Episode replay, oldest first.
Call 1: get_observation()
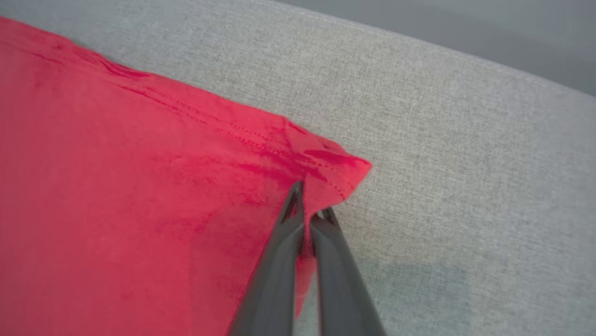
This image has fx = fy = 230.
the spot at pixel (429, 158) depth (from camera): 142 mm
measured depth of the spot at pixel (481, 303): 130 mm
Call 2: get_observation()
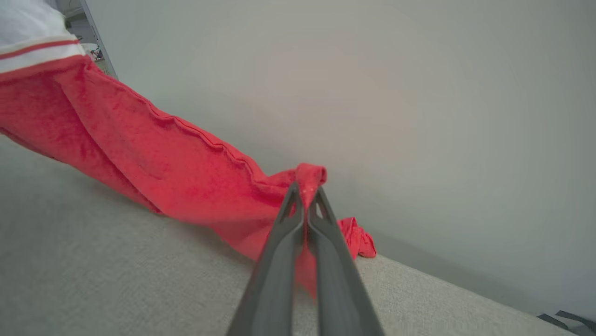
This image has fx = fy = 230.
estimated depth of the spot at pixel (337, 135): 363 mm
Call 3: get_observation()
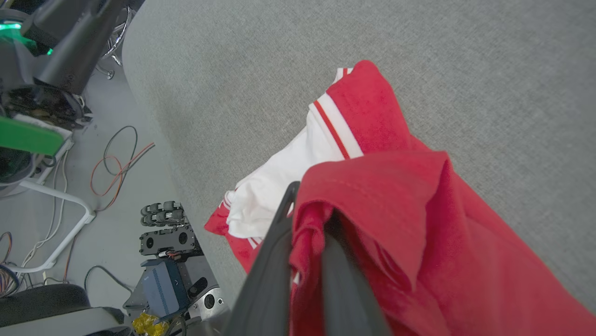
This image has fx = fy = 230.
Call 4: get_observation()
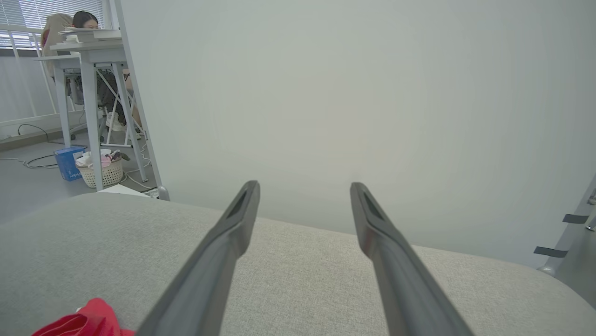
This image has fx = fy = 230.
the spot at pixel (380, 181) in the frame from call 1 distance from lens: 140 mm
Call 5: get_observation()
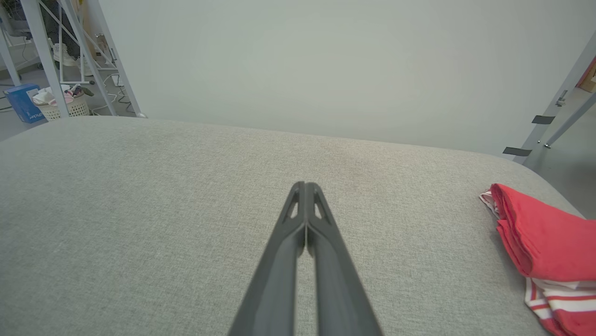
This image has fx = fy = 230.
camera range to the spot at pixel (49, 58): 915 mm
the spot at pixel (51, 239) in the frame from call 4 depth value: 393 mm
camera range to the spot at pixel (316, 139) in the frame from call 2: 385 mm
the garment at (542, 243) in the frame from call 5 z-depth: 211 mm
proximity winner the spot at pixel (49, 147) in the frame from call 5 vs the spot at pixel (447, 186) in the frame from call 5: the spot at pixel (447, 186) in the frame from call 5
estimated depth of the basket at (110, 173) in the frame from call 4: 1383 mm
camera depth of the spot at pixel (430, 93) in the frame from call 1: 154 mm
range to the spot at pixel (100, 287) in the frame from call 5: 205 mm
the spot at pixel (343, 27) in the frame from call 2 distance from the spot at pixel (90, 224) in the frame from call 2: 370 mm
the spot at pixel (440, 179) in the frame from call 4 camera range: 511 mm
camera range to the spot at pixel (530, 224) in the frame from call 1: 135 mm
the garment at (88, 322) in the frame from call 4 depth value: 198 mm
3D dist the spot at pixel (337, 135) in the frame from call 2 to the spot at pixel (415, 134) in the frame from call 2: 111 mm
